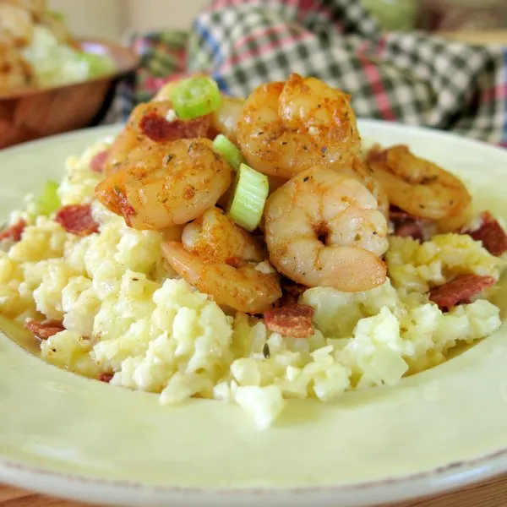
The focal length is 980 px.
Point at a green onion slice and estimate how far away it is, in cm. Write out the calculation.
Position in the image: (248, 198)
Edges: (244, 228), (251, 167)
Apparent size = √((251 − 244)² + (228 − 167)²) = 61 px
Real size ≈ 1.8 cm
Depth = focal length × real size ÷ apparent size = 980 × 1.8 ÷ 61 = 28.9 cm
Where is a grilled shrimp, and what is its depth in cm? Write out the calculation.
Position in the image: (165, 183)
Edges: (100, 200), (229, 166)
Apparent size = √((229 − 100)² + (200 − 166)²) = 133 px
Real size ≈ 3.9 cm
Depth = focal length × real size ÷ apparent size = 980 × 3.9 ÷ 133 = 28.7 cm
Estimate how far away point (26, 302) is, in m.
0.309
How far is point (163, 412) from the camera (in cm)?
25.4
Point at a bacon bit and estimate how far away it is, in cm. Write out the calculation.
Position in the image: (172, 128)
Edges: (139, 127), (208, 128)
Apparent size = √((208 − 139)² + (128 − 127)²) = 69 px
Real size ≈ 2.2 cm
Depth = focal length × real size ÷ apparent size = 980 × 2.2 ÷ 69 = 31.2 cm
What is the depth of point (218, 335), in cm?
27.0
